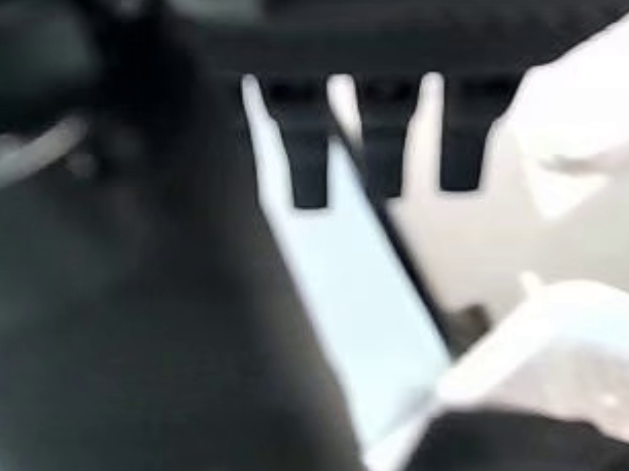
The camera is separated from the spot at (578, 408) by 37 centimetres.
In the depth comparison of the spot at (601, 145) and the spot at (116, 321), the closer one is the spot at (116, 321).
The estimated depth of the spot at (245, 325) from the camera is 9 centimetres.
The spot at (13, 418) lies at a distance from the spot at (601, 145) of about 69 centimetres.
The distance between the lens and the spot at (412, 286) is 32 centimetres.
